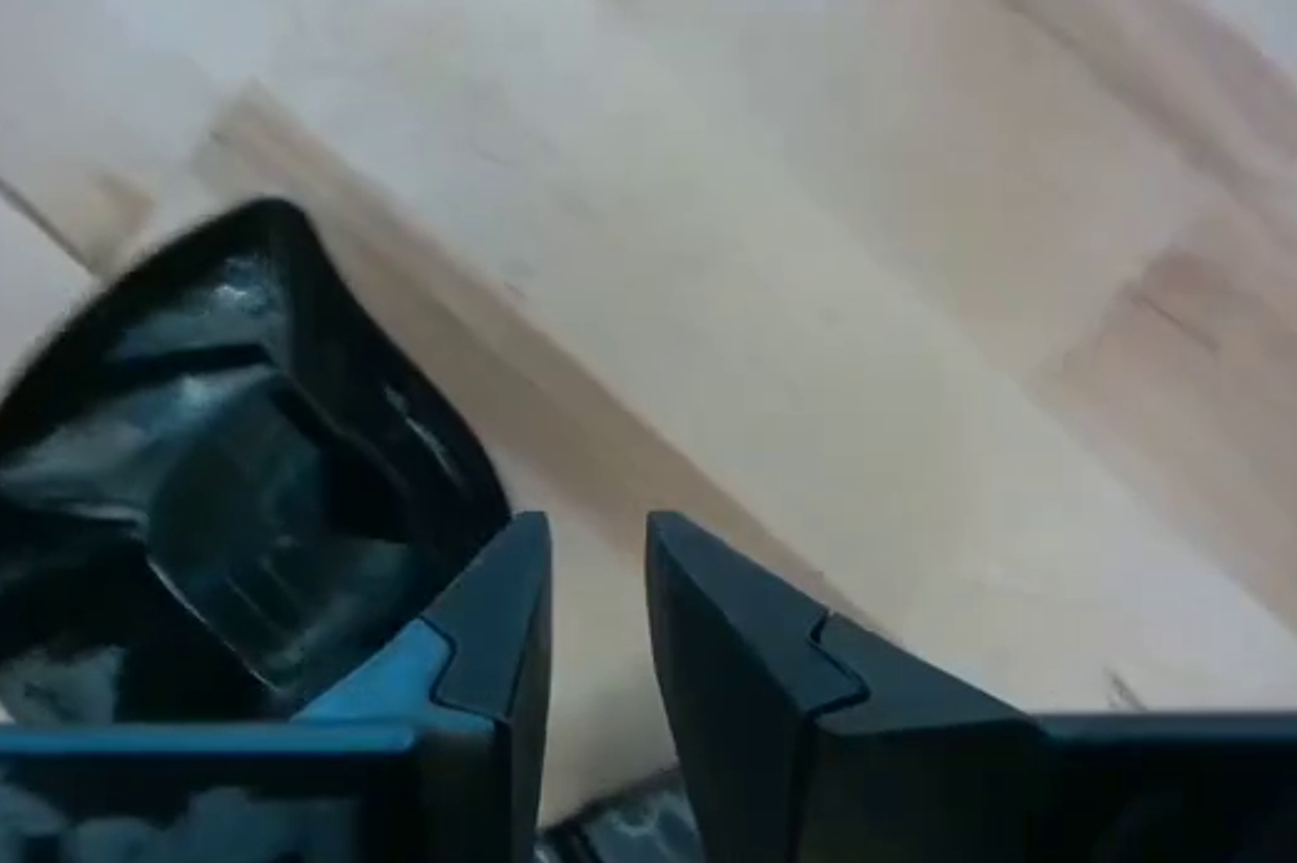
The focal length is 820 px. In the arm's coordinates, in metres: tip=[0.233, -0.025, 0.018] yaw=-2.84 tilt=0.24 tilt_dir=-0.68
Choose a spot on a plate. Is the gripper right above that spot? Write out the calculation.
Plate: pixel (195, 522)
Spot straight below the gripper: (627, 500)
Gap right in the picture ≈ -0.065 m
Gap up in the picture ≈ -0.001 m
Picture right, in the arm's axes = (cos(yaw), sin(yaw)) = (cos(-2.84), sin(-2.84)) = (-0.955, -0.297)
Picture up, in the arm's axes = (-sin(yaw), cos(yaw)) = (0.297, -0.955)
Move = gap right × picture right + gap up × picture up = -0.065 × (-0.955, -0.297) + (-0.001) × (0.297, -0.955) = (0.062, 0.020) m
New position = tip + move = (0.233, -0.025) + (0.062, 0.020) = (0.295, -0.005) m
Distance to move = √(0.062² + 0.020²) = 0.065 m
Lined up (within 0.02 m)? 0.065 ≥ 0.02, so no
